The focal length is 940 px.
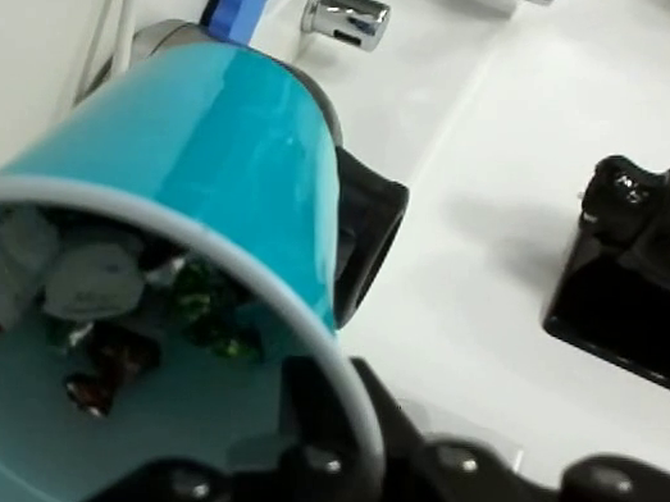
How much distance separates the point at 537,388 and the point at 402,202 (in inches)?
9.19

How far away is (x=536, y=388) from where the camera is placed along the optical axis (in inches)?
28.06

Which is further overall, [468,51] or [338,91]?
[468,51]

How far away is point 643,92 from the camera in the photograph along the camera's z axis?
101.3 centimetres

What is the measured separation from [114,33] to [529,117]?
1.719 ft

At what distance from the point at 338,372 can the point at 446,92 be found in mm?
821

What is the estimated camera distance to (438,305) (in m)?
0.749

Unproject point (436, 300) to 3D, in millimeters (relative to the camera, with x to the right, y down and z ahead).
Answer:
(75, 39, 752)

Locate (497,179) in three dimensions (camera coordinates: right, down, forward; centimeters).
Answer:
(13.7, -6.1, 87.1)

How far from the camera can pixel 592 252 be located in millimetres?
808

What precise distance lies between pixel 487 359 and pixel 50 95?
1.283 ft

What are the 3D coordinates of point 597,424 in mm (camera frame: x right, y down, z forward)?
(181, 124, 704)

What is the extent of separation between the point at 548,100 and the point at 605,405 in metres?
0.360

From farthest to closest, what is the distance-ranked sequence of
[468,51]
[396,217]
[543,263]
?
1. [468,51]
2. [543,263]
3. [396,217]

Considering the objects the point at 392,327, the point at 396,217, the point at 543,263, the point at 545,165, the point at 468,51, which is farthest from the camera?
the point at 468,51

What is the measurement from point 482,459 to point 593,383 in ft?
2.042

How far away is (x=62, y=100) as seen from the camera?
48.5 centimetres

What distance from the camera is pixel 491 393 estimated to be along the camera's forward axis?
70.0cm

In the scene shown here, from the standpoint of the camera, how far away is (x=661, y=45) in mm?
1083

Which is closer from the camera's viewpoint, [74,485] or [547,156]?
[74,485]

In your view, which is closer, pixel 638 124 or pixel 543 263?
pixel 543 263

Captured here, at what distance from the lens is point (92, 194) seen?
0.128m

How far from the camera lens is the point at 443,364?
709 millimetres
